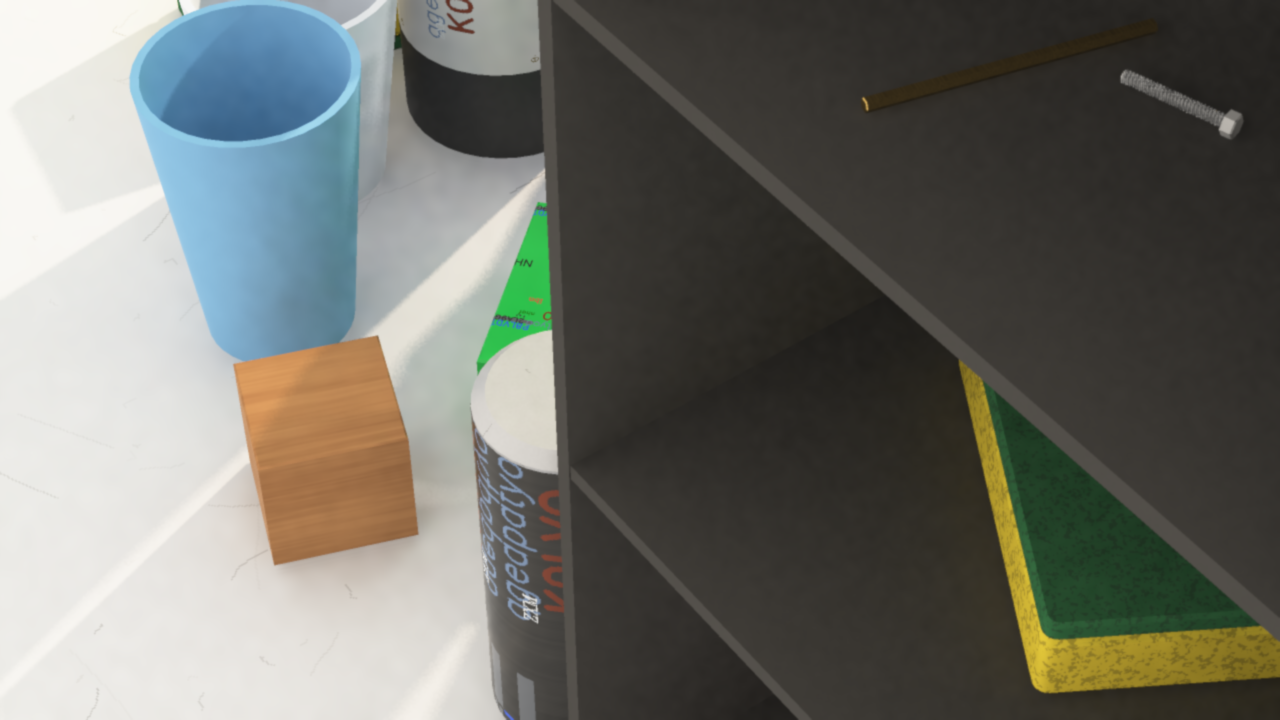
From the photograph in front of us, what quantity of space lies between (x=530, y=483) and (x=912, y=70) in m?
0.210

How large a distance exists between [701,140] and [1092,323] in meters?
0.155

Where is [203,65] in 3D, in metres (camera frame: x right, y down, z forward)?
(-0.145, -0.098, 0.860)

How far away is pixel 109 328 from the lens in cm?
90.2

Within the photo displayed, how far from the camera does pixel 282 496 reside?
80.5 centimetres

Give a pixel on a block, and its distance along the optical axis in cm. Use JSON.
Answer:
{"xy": [327, 449], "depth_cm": 79.9}

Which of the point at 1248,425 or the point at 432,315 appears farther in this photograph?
the point at 432,315

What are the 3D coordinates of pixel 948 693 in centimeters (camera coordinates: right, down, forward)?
(7.1, 7.7, 59.9)

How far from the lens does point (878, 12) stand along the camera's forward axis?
53.1cm

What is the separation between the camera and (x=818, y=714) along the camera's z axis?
595 mm

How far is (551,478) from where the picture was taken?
2.244 ft

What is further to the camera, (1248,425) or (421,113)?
(421,113)

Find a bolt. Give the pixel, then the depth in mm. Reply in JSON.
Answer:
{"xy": [1186, 104], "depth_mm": 506}

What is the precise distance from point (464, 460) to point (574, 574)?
18.6 centimetres

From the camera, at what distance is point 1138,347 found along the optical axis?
464 millimetres

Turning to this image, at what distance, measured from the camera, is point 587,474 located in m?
0.646

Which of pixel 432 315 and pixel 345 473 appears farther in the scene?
pixel 432 315

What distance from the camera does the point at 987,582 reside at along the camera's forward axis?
0.621m

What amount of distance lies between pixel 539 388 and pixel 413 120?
0.993 ft
